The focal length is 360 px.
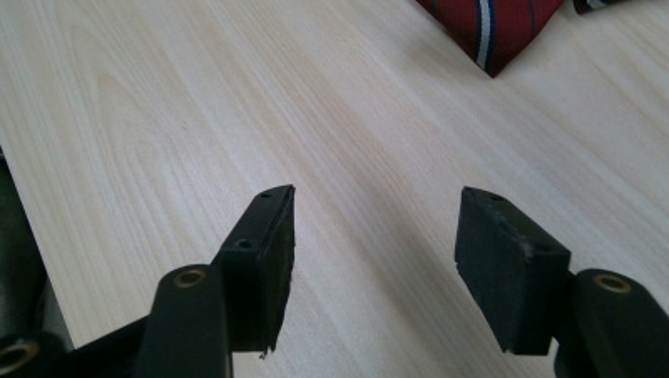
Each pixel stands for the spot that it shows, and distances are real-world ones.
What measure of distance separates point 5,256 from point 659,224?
34.5 centimetres

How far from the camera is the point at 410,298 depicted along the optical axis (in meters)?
0.139

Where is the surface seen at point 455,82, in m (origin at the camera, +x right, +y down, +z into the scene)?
(0.052, -0.045, 0.154)

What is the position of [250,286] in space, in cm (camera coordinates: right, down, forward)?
(-1.6, 1.9, 7.0)

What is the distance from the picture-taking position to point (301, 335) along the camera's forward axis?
14.5 centimetres

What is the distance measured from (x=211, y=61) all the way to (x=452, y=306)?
16.0 cm

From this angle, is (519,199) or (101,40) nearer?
(519,199)

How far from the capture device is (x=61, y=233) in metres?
0.181

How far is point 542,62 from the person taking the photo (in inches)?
5.81

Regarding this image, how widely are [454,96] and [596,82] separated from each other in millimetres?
55

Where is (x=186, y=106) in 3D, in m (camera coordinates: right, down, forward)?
(-0.074, -0.041, 0.181)

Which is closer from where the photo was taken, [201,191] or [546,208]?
[546,208]

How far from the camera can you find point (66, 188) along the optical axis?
0.613 ft

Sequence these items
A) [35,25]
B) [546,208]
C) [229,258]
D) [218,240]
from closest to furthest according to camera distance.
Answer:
1. [229,258]
2. [546,208]
3. [218,240]
4. [35,25]

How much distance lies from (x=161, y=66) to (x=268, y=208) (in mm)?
145

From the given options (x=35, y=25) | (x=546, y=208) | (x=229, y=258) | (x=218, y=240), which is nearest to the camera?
(x=229, y=258)

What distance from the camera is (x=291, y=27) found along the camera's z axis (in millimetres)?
178

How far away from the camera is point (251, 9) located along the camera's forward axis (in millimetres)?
186

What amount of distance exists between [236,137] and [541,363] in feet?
0.493

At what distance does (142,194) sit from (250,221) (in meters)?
0.119

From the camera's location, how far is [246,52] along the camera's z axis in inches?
7.11

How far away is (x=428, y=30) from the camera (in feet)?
0.531

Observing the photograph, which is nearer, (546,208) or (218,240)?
(546,208)
